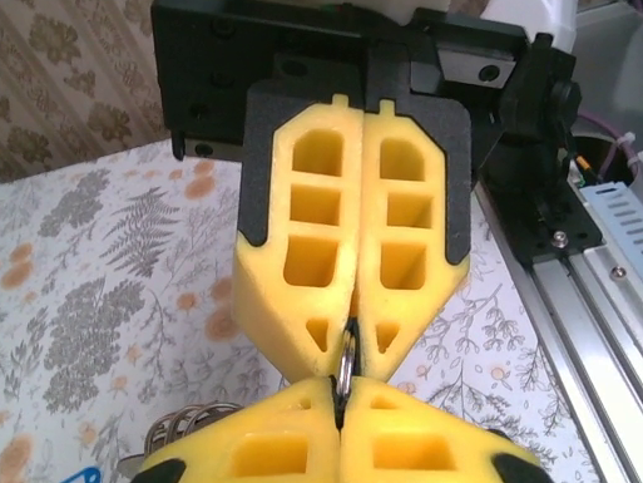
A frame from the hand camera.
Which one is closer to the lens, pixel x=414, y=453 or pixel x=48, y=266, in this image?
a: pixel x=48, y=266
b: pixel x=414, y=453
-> b
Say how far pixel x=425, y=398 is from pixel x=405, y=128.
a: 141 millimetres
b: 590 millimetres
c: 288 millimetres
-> c
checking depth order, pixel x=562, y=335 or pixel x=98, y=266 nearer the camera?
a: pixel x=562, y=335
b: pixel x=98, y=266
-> a
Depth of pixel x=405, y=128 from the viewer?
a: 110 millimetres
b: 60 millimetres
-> a
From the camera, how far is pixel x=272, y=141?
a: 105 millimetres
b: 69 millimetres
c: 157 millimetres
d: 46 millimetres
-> a
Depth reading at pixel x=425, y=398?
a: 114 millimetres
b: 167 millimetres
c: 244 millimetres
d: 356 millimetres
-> d
